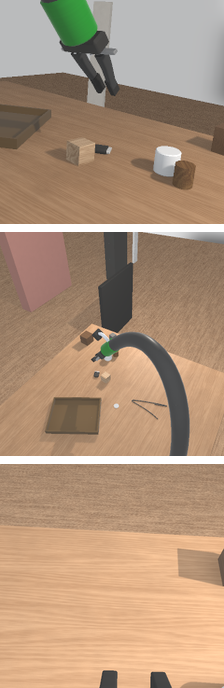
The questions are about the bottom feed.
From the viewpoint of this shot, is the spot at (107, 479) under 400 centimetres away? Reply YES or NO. YES
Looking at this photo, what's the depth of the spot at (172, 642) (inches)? Roughly 12.0 inches
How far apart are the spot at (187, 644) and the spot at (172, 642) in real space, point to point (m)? Roughly 0.018 metres
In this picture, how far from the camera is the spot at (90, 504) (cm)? Roughly 176.1 centimetres
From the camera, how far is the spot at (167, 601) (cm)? Roughly 34.1 centimetres
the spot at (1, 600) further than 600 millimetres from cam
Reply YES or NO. NO
